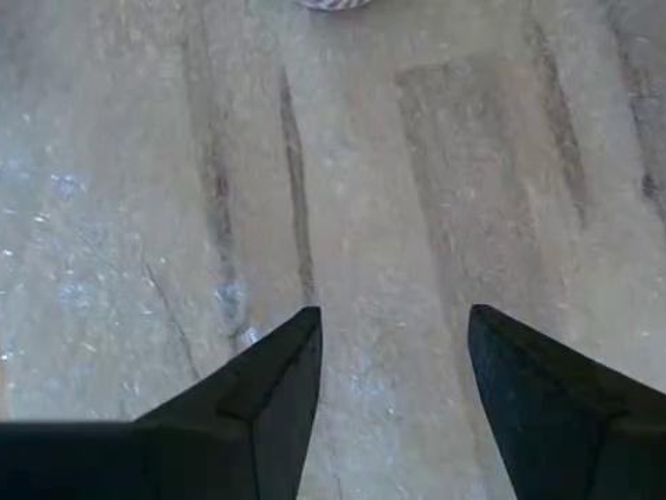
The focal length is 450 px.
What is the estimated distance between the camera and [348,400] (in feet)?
0.576

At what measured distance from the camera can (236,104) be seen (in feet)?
0.640

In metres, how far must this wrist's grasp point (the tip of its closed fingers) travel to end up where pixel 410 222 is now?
0.081

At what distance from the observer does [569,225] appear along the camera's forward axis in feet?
0.578

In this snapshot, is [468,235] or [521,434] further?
[468,235]

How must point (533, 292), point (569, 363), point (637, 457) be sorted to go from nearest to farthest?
point (637, 457)
point (569, 363)
point (533, 292)

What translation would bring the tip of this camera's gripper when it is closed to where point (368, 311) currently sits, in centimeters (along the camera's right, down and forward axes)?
(-0.4, 0.6, 7.1)

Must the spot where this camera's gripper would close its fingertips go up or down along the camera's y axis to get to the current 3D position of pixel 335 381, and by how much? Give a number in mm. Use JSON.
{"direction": "down", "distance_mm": 33}

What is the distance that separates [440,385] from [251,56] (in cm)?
15.9

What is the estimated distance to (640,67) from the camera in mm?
182

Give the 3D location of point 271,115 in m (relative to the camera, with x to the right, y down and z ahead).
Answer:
(-0.026, -0.057, 0.193)

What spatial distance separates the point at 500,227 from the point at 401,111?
0.063 meters

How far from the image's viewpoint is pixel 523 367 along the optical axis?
2.98 inches

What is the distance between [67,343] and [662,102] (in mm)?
266

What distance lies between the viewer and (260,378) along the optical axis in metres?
0.067

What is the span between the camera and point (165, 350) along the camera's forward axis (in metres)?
0.184

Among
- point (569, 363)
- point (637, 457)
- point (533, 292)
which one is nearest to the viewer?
point (637, 457)

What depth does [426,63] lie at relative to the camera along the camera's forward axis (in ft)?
0.624

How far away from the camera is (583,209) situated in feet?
0.579

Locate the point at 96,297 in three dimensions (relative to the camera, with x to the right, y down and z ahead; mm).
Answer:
(-96, 20, 190)

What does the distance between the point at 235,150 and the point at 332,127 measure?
0.042 metres

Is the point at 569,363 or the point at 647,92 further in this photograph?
the point at 647,92

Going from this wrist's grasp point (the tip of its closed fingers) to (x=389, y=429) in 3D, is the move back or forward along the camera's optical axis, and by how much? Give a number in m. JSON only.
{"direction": "forward", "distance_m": 0.065}

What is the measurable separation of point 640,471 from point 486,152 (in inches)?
5.98

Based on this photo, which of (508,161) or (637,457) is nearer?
(637,457)

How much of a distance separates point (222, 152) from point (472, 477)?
16.4 centimetres

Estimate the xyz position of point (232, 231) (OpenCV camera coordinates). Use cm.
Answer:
(-4.1, -0.8, 18.8)
